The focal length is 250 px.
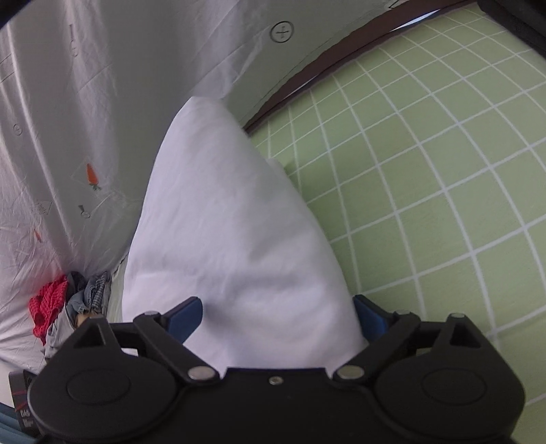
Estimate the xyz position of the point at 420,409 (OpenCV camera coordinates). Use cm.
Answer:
(3.0, 3.7, 3.9)

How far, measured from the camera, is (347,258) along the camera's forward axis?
19.7 cm

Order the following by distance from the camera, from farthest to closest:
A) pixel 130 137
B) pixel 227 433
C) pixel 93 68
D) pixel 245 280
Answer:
pixel 130 137, pixel 93 68, pixel 245 280, pixel 227 433

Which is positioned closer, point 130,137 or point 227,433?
point 227,433

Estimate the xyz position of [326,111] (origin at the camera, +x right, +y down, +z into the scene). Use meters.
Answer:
(0.058, -0.157, 0.289)

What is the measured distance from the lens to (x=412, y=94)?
20.4 cm

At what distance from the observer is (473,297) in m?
0.120

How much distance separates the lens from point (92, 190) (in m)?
0.389

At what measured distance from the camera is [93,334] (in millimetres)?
69

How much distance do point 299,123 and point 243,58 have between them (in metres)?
0.120

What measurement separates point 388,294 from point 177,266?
139 millimetres

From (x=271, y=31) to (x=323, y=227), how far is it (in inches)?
8.12

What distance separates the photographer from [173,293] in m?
0.141

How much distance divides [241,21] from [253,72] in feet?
0.213

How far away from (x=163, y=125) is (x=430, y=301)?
1.187ft

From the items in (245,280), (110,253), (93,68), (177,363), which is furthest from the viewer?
(110,253)

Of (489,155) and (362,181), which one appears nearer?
(489,155)

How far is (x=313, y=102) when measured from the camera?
31.4 cm

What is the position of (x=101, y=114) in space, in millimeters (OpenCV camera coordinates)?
(-248, -171, 263)

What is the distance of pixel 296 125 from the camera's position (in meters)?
0.320

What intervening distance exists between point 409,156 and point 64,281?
0.990 m

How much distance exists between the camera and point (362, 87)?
0.846 feet

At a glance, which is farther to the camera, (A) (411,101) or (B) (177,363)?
(A) (411,101)
